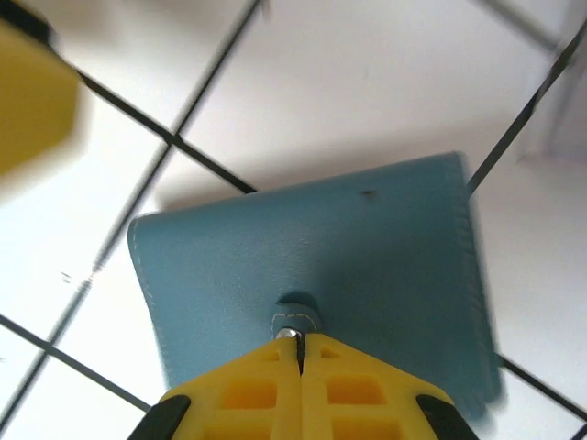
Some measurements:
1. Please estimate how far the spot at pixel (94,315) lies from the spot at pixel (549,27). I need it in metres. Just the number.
0.198
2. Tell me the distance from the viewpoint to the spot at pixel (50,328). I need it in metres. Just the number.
0.146
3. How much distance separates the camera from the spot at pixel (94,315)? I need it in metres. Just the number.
0.144
